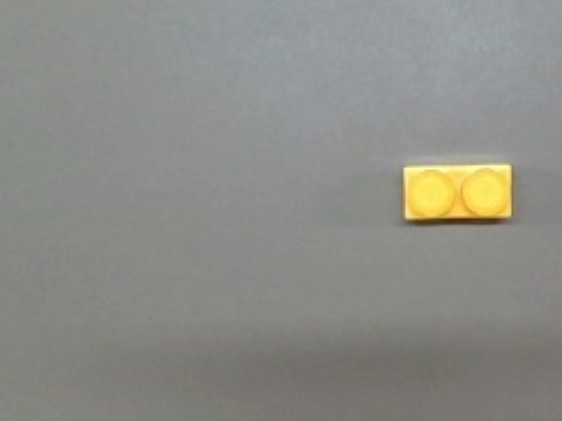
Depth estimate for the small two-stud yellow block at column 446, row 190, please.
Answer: It's about 49.7 cm away.
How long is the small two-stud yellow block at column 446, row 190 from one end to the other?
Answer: Looks like 6.1 cm.
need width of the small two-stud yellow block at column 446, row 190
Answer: I'd estimate 3.1 cm.
